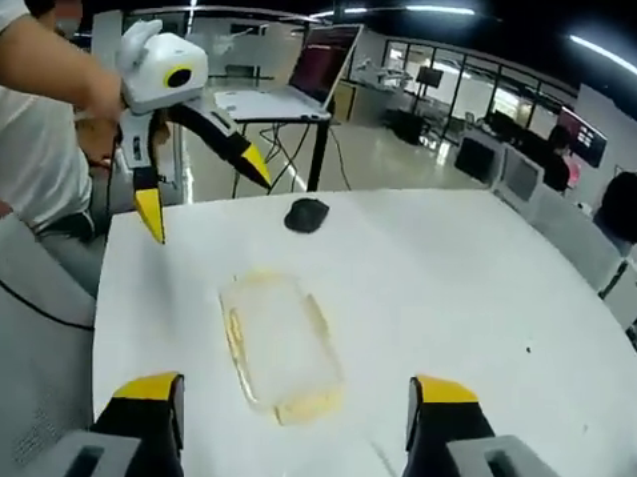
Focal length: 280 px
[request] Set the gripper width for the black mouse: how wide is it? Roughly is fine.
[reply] 6 cm
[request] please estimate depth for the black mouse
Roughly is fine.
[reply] 49 cm
